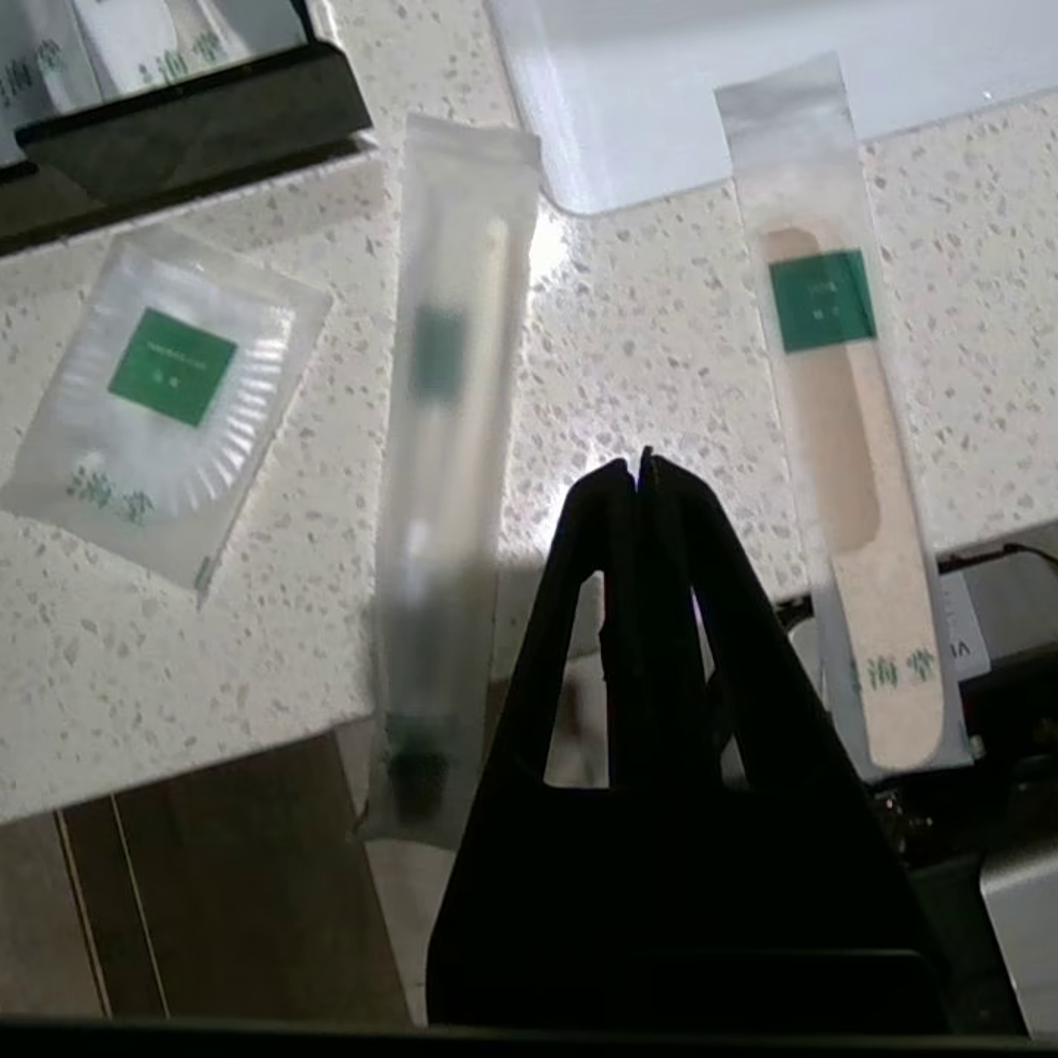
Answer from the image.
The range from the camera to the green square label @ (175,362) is 0.280 m.
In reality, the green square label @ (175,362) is 0.029 m wide.
